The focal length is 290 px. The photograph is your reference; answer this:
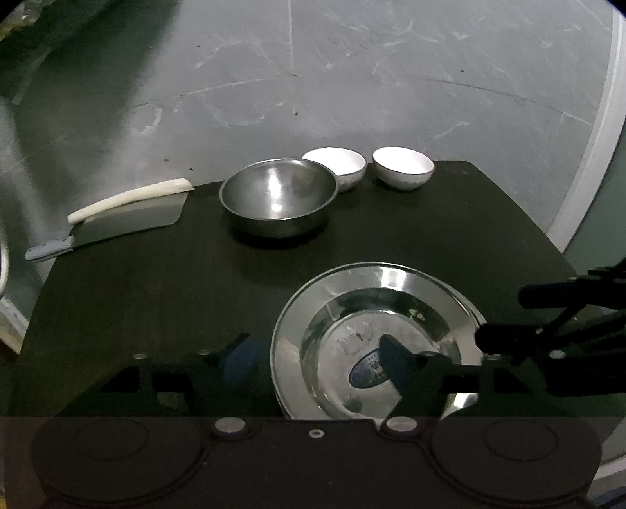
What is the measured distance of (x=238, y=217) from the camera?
272mm

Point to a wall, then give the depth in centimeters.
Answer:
[352,78], 34.5 centimeters

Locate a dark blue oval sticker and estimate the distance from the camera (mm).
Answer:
(370, 372), 199 mm

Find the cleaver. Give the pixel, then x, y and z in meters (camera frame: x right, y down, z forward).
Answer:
(129, 223), at (-0.256, -0.065, 0.342)

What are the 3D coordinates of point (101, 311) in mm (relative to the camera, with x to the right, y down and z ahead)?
(-226, 42, 246)

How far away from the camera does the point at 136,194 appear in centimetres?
37.5

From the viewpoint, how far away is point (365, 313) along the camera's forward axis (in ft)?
0.761

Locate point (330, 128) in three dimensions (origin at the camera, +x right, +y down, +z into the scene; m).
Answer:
(0.021, -0.211, 0.397)

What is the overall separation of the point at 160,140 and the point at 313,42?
25.0 centimetres

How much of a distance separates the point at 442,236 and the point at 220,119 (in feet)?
1.072

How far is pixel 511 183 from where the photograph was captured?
540 millimetres

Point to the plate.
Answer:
(376, 341)

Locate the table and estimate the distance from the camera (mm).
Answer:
[137, 298], 259 mm

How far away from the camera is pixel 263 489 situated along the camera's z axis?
4.0cm

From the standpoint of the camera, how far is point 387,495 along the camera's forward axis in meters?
0.038

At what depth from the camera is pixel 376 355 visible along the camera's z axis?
20.7 cm

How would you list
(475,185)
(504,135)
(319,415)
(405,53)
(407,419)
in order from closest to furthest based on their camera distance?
(407,419) < (319,415) < (405,53) < (475,185) < (504,135)

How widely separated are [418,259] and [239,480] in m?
0.284

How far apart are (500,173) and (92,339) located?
734 mm

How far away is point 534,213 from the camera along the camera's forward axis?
636 millimetres

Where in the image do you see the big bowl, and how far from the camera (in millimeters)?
(279, 196), 337 millimeters

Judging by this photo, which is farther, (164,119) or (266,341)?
(164,119)

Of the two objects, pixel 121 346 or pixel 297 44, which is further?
pixel 297 44
